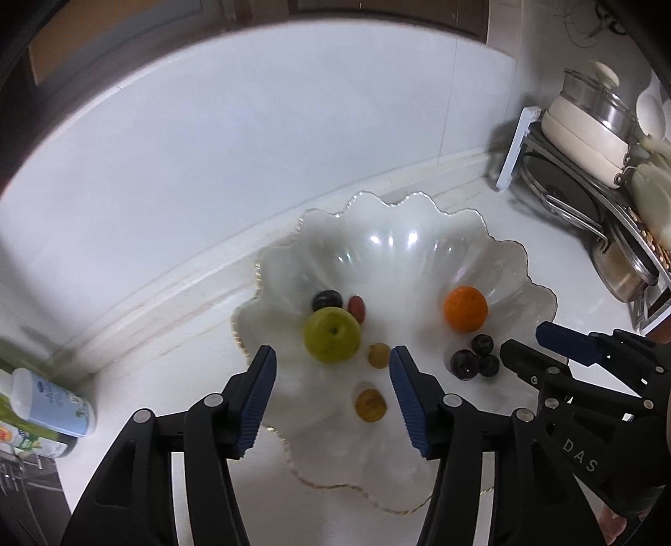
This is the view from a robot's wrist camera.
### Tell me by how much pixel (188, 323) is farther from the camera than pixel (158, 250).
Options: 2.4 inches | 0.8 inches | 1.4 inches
2.4 inches

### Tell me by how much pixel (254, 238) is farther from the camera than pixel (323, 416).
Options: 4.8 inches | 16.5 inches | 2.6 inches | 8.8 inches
2.6 inches

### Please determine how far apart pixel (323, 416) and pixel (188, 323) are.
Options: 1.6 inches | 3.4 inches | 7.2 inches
7.2 inches

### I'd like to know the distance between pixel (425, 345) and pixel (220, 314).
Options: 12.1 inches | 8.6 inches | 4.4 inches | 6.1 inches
8.6 inches

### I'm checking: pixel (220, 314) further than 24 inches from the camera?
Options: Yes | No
No

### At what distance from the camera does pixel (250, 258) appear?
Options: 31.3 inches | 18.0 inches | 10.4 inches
10.4 inches

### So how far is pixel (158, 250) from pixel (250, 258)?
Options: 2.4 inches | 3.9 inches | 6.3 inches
3.9 inches

